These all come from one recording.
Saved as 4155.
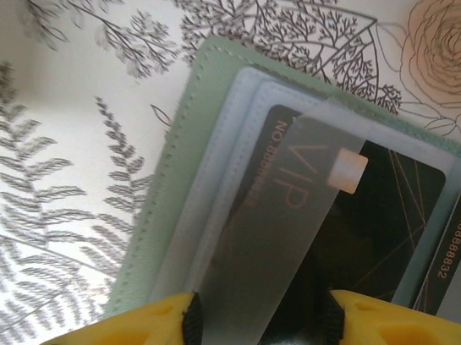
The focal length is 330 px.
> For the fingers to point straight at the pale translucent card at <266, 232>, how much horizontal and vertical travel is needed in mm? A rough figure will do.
1 millimetre to the right, 19 millimetres up
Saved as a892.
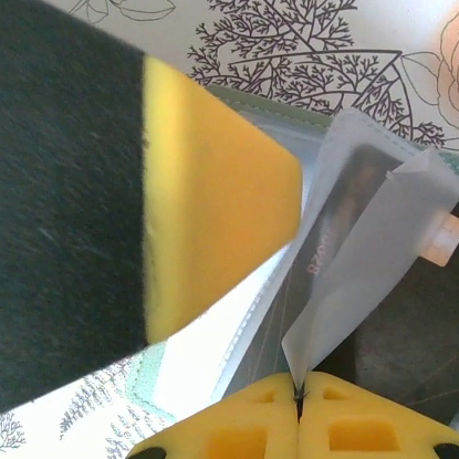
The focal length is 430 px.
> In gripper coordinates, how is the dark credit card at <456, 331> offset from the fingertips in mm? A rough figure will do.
41 millimetres to the right, 2 millimetres up, 19 millimetres forward
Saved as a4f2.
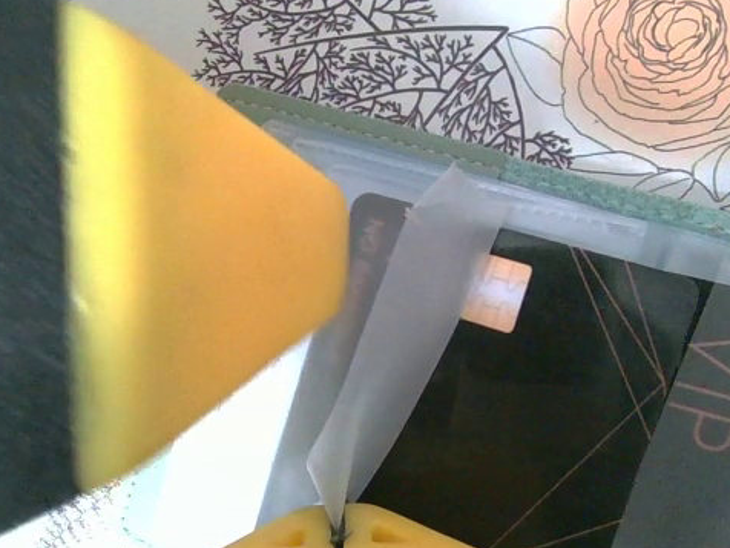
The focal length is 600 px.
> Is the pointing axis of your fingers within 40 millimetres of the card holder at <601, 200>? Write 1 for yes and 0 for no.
0
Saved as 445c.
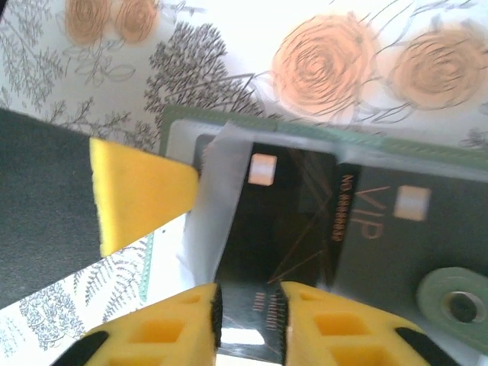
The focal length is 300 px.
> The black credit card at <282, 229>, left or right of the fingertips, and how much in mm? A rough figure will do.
13 millimetres to the right
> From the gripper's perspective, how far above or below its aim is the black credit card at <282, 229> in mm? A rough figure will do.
5 millimetres up
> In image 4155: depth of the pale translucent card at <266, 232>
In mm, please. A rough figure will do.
93 millimetres
